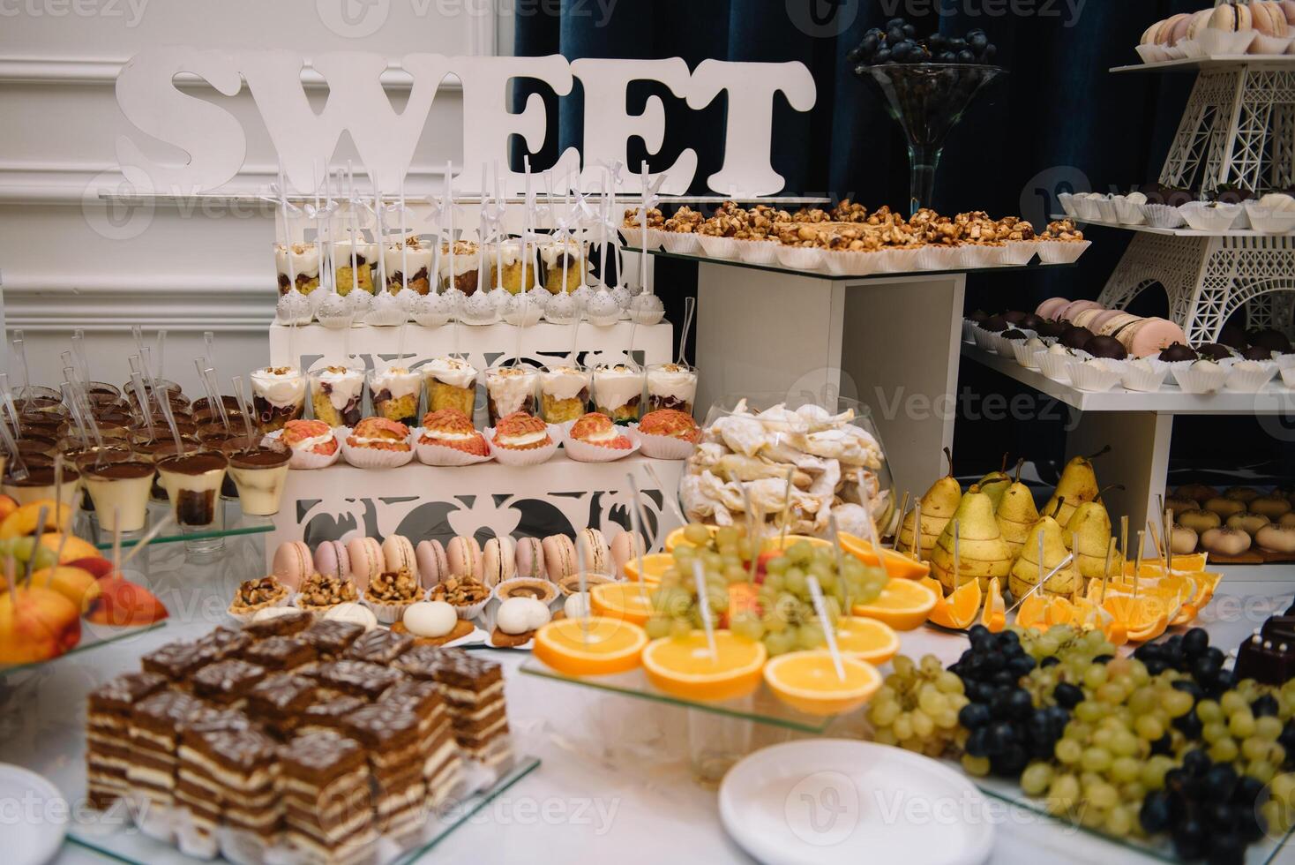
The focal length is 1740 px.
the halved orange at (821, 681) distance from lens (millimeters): 1254
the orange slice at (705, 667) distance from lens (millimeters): 1261
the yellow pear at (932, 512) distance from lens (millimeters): 1697
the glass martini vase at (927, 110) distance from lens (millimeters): 1854
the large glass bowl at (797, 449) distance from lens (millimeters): 1554
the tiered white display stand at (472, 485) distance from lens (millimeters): 1663
